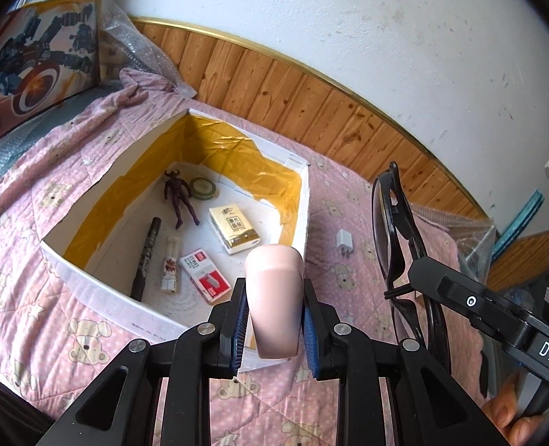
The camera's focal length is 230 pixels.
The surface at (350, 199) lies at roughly 61.3 centimeters from the camera.
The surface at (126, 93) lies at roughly 43.1 centimeters from the camera.
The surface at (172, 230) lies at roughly 31.4 centimeters from the camera.
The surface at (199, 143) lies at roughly 36.8 centimeters from the camera.
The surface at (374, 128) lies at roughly 61.7 centimeters from the camera.
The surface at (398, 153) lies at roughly 65.8 centimeters from the camera.
